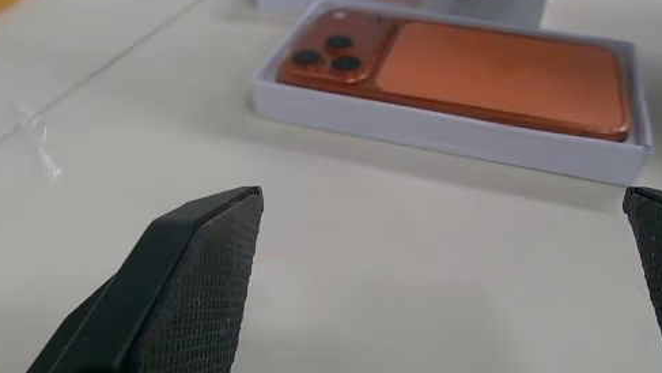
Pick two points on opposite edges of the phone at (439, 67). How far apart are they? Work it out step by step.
Real size ≈ 15.5 cm
Opposite edges: (294, 45), (628, 96)
Size in pixels = √((628 − 294)² + (96 − 45)²) = 338 px
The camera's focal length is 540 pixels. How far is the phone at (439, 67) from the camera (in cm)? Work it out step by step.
Distance = focal length × real size / size in pixels = 540 × 15.5 / 338 = 24.8 cm
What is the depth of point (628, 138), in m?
0.224
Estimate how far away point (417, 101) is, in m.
0.229
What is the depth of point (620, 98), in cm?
23.4
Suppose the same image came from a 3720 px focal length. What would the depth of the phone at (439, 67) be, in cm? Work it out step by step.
Distance = focal length × real size / size in pixels = 3720 × 15.5 / 338 = 170.6 cm
